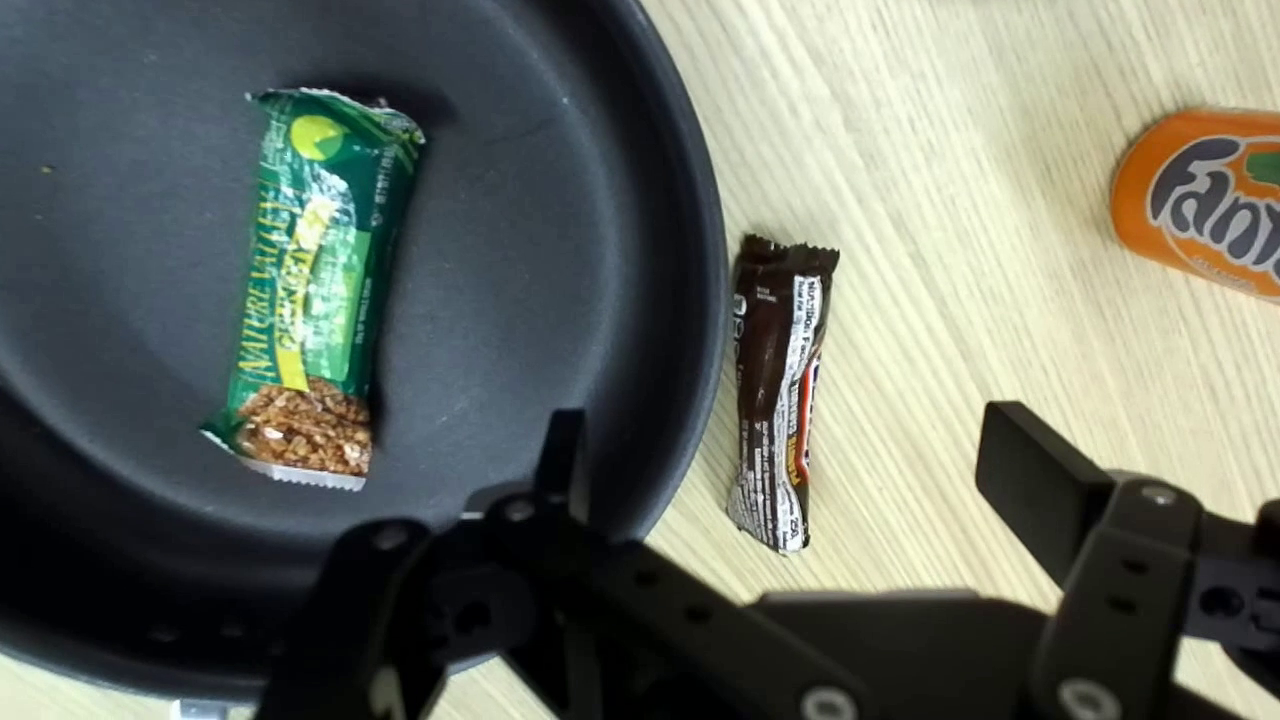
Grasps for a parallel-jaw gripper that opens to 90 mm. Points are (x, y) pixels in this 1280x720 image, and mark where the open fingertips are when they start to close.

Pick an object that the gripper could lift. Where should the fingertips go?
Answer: [[229, 272], [416, 315]]

